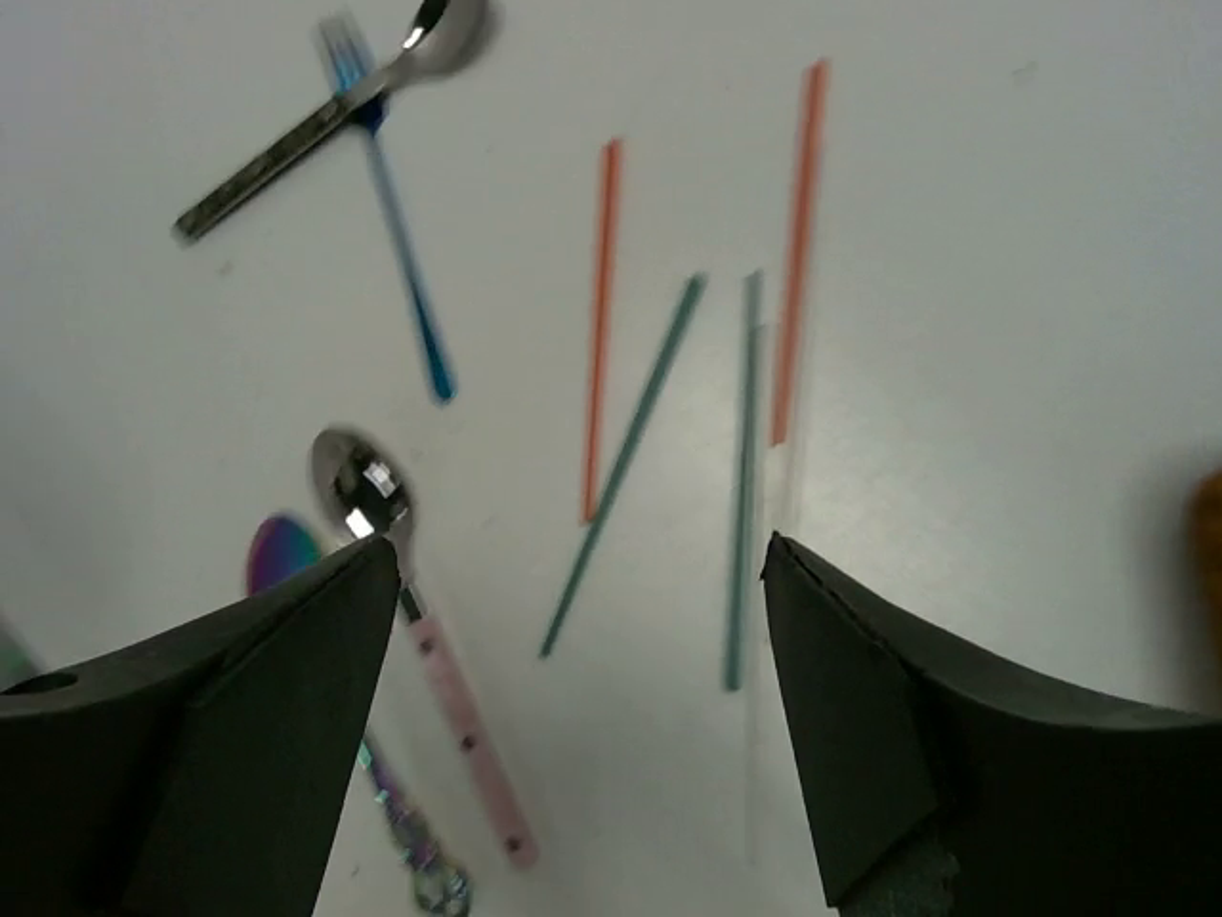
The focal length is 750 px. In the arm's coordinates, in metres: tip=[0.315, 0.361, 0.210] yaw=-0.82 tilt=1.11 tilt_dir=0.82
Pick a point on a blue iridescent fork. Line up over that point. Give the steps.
Blue iridescent fork: at (346, 48)
Going straight down, the gripper lands at: (656, 601)
Error right in the image ~ -0.166 m
Error up in the image ~ 0.294 m
Image right, in the arm's axes = (cos(yaw), sin(yaw)) = (cos(-0.82), sin(-0.82)) = (0.682, -0.731)
Image up, in the arm's axes = (-sin(yaw), cos(yaw)) = (0.731, 0.682)
Move = error right * image right + error up * image up = -0.166 * (0.682, -0.731) + 0.294 * (0.731, 0.682) = (0.102, 0.322) m
New position = tip + move = (0.315, 0.361) + (0.102, 0.322) = (0.417, 0.683) m
Length of the move = sqrt(0.102**2 + 0.322**2) = 0.338 m
Already lined up (within 0.02 m)? 0.338 >= 0.02, so no
